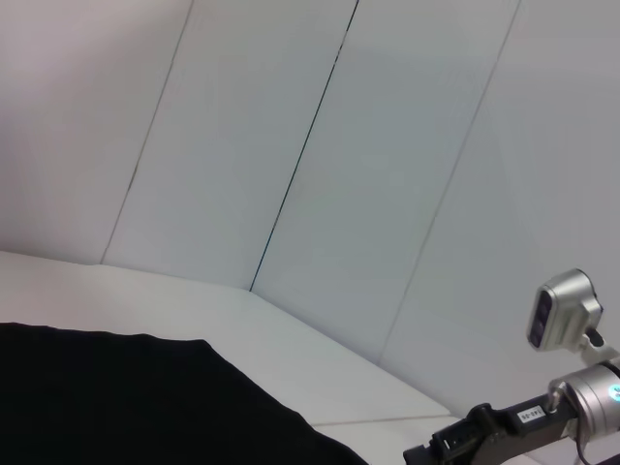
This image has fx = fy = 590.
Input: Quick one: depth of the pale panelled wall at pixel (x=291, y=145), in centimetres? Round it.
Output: 132 centimetres
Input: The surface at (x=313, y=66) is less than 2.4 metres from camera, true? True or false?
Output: True
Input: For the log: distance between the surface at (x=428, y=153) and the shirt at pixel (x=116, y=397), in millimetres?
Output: 776 millimetres
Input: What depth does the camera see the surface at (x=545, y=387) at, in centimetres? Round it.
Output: 96 centimetres
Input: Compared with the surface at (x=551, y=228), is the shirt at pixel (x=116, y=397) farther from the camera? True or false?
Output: False
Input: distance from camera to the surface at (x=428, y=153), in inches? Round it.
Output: 45 inches
